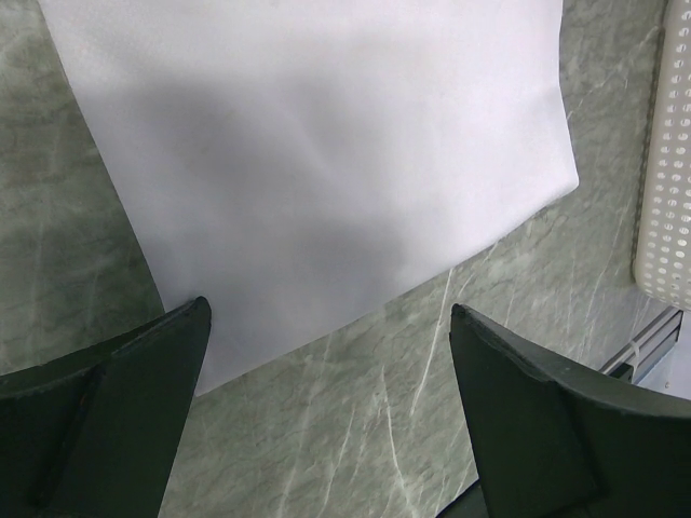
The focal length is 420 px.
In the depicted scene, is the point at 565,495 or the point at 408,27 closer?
the point at 565,495

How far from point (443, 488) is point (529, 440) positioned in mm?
249

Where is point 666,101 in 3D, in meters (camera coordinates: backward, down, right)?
(-0.341, -0.131, 0.264)

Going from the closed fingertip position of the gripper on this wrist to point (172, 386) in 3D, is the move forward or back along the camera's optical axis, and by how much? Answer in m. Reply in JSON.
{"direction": "back", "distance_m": 0.030}

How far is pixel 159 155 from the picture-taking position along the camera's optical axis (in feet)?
0.440

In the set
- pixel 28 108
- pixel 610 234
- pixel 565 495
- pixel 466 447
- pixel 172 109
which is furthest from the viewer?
pixel 610 234

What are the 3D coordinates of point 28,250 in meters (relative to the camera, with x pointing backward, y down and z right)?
(-0.119, -0.003, -0.090)

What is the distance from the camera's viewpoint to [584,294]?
1.205 ft

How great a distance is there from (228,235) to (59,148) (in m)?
0.057

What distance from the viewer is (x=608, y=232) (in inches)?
14.48

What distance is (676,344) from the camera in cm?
61.4

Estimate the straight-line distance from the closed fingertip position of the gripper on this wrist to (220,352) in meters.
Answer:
0.048

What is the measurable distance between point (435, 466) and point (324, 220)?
200 millimetres

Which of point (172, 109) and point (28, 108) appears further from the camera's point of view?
point (172, 109)

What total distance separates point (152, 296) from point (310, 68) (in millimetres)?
101

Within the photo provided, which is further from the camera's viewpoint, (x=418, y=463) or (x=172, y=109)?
(x=418, y=463)

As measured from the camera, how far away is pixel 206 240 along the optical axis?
5.92 inches

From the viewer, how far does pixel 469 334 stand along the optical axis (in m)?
0.125

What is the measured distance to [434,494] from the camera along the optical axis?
0.293 metres

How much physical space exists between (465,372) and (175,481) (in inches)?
4.83

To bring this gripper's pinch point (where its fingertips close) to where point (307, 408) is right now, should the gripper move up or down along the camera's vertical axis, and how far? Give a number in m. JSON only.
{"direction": "down", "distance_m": 0.052}

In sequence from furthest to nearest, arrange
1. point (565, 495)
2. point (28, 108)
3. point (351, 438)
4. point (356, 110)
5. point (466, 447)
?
point (466, 447), point (351, 438), point (356, 110), point (28, 108), point (565, 495)

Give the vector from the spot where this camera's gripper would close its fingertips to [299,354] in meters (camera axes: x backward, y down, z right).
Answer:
(-0.039, 0.024, -0.014)

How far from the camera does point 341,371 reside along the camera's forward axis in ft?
0.681

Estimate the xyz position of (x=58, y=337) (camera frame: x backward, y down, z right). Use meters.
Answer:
(-0.129, 0.023, -0.088)

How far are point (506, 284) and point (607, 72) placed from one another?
6.72 inches

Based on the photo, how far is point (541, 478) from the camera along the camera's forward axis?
0.079m
